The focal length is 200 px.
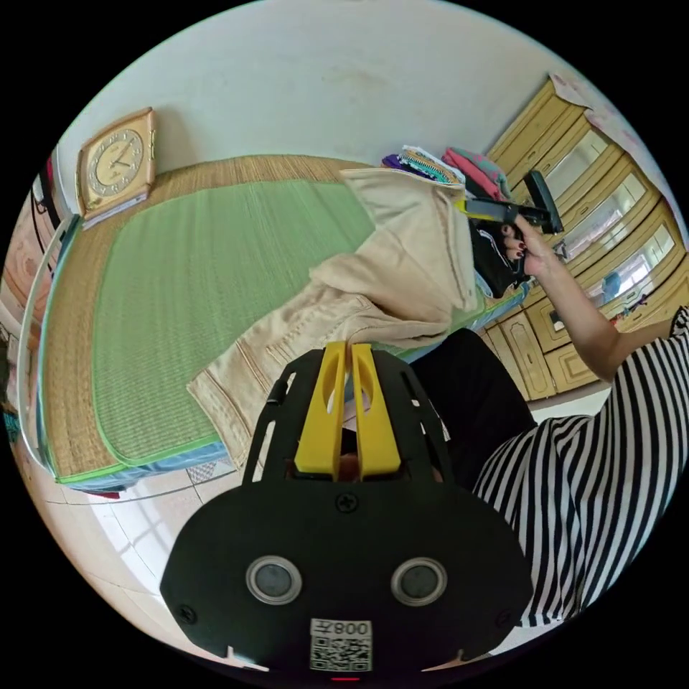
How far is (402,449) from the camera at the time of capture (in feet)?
0.217

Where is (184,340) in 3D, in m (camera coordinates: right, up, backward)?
(-0.317, 0.022, -0.314)

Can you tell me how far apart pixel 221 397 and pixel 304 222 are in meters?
0.519

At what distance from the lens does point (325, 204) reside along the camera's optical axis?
1.953ft

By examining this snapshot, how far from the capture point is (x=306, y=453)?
0.212 ft

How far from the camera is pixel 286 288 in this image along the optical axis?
1.380 feet

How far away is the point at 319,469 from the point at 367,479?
0.017 metres

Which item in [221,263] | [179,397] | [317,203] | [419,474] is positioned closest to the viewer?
[419,474]

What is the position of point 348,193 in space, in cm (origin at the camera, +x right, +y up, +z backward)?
(-0.4, 63.7, -67.2)

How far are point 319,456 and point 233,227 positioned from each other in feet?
2.003

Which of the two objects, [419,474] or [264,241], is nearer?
[419,474]

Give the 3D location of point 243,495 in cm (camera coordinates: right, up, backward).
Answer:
(-3.2, -4.3, -4.7)

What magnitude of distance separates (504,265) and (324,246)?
92.3cm

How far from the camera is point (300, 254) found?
472 mm

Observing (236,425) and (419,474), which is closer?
(419,474)

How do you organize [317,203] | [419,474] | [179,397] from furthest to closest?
[317,203] > [179,397] > [419,474]

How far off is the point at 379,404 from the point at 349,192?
882mm

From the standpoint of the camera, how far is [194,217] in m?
0.413

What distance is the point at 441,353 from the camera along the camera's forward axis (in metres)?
0.528

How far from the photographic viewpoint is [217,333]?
1.109ft

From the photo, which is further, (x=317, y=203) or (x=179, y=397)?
(x=317, y=203)

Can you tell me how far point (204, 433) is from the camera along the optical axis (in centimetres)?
27.6

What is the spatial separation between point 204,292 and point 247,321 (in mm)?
130
